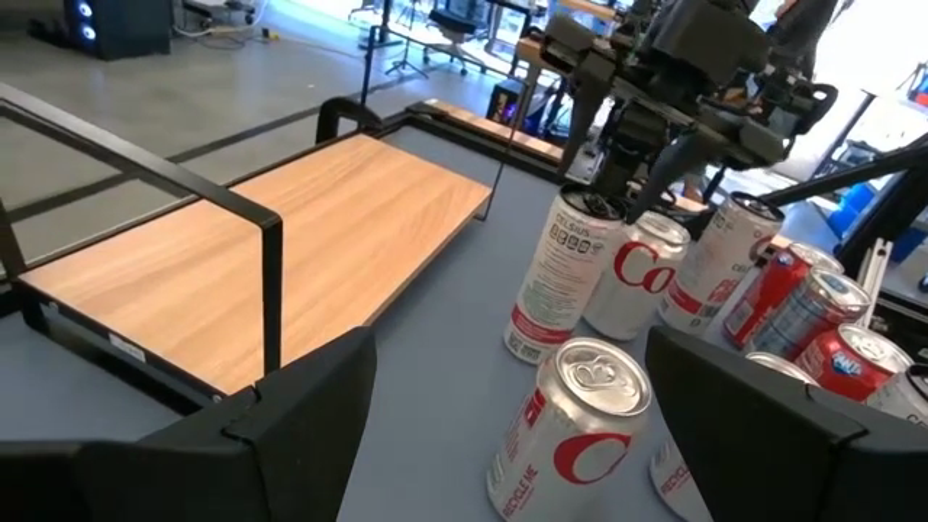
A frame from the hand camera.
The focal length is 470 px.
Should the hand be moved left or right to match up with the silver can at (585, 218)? Right
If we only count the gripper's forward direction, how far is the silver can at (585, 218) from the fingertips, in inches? 9.8 inches
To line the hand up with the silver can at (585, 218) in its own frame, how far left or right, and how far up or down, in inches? Right by 3.0 inches / down by 1.3 inches
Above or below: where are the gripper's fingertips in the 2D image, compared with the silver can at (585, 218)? Below
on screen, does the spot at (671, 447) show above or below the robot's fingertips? Below
